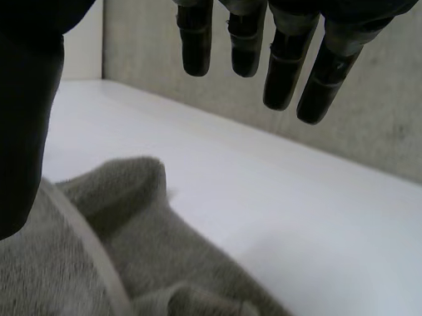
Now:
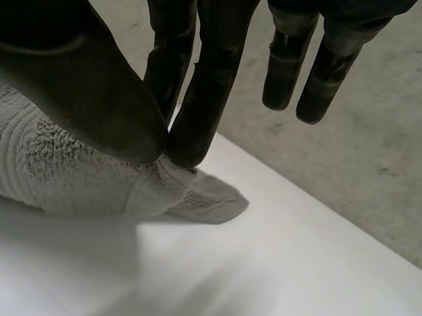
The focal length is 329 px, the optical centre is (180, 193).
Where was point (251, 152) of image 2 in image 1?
[373, 166]
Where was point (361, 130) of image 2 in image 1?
out of view
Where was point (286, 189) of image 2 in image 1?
out of view
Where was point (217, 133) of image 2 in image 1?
[325, 153]
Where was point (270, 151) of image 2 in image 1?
[399, 160]
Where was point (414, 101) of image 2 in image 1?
out of view
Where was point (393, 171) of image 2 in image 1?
out of view
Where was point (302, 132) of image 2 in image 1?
out of view
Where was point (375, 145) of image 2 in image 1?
out of view
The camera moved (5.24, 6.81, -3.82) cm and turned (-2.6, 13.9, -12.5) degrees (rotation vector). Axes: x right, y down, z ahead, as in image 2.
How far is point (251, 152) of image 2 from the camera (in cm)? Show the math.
Match in image 1: (373, 166)
Lens distortion: small
Corrected for the turn = (373, 166) rotated by (2.6, -13.9, 12.5) degrees = (281, 185)
Shift in y = 185 - 152 = 33 px
Pixels from centre = 185 - 193 = -8 px
Depth = (focal length * move down - pixels from centre * move ahead) / shift = (329 * 6.81 - (-8) * (-3.82)) / 33 = (2240.49 - 30.56) / 33 = 2209.93 / 33 = 67.0 cm
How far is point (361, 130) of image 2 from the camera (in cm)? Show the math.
Match in image 1: out of view, so can't triangulate
Estimated depth ~ 57.0 cm
